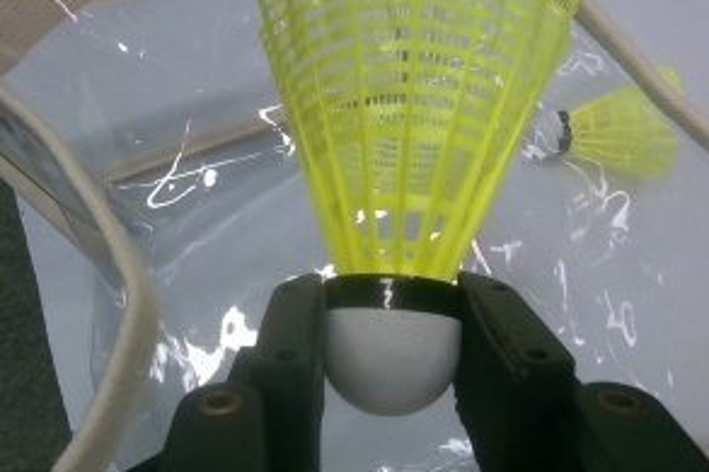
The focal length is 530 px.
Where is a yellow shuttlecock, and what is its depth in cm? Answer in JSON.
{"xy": [618, 131], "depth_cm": 30.8}
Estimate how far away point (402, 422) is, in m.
0.282
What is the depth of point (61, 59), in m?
0.312
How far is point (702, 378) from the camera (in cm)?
31.3
